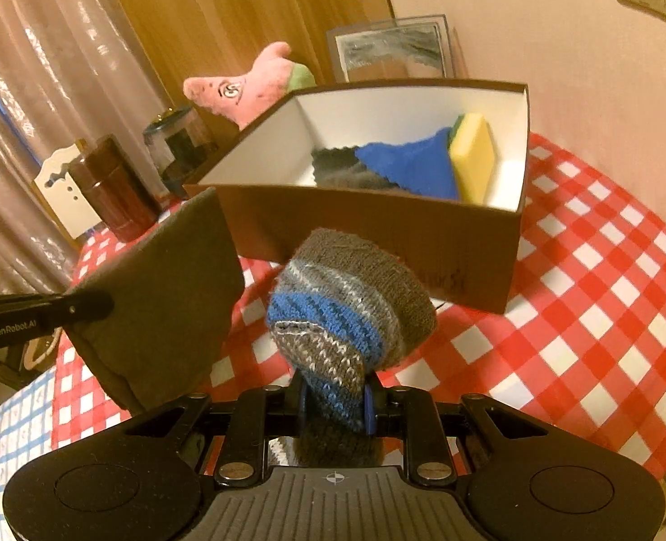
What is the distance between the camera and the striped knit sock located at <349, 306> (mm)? ~125mm
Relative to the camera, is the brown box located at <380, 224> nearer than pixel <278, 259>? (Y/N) Y
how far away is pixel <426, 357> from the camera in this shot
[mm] ~264mm
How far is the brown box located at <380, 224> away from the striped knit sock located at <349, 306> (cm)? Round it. ~14cm
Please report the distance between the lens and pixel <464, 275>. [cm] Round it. ~25cm
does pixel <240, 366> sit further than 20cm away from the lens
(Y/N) Y
